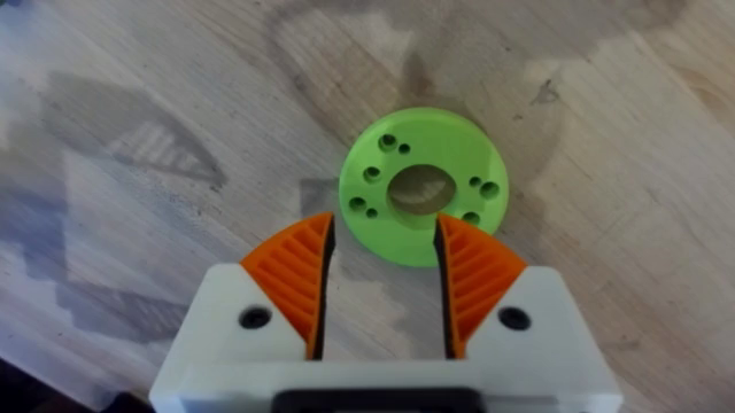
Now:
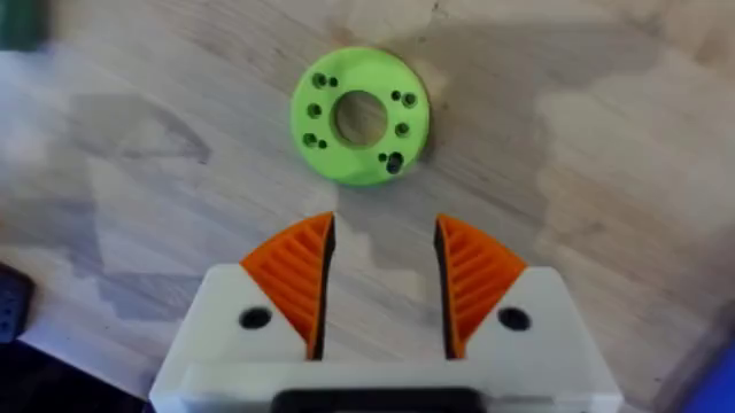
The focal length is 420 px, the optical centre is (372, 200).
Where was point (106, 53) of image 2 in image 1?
[109, 30]
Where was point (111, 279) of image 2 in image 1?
[75, 287]
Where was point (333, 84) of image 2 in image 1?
[403, 150]
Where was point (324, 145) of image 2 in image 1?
[373, 214]
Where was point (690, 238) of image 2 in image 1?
[722, 374]
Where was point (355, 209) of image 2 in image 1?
[384, 276]
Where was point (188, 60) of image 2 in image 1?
[220, 67]
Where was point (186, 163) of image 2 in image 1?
[193, 185]
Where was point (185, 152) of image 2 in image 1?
[194, 172]
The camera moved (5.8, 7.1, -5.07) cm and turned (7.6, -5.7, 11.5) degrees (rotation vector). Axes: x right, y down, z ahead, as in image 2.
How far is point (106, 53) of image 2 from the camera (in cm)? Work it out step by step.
Match in image 1: (109, 30)
Lens distortion: small
Corrected for the turn = (109, 30) rotated by (-7.6, 5.7, -11.5) degrees = (151, 145)
Shift in y = 145 − 53 = 92 px
Pixels from centre = 145 − 200 = -55 px
Depth = (focal length × move down − pixels from centre × move ahead) / shift = (420 × 7.1 − (-55) × (-5.07)) / 92 = (2982 − 278.85) / 92 = 2703.15 / 92 = 29.4 cm
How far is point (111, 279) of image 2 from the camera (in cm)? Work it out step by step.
Match in image 1: (75, 287)
Lens distortion: small
Corrected for the turn = (75, 287) rotated by (-7.6, 5.7, -11.5) degrees = (150, 393)
Shift in y = 393 − 279 = 114 px
Pixels from centre = 393 − 200 = 193 px
Depth = (focal length × move down − pixels from centre × move ahead) / shift = (420 × 7.1 − 193 × (-5.07)) / 114 = (2982 − (-978.51)) / 114 = 3960.51 / 114 = 34.7 cm
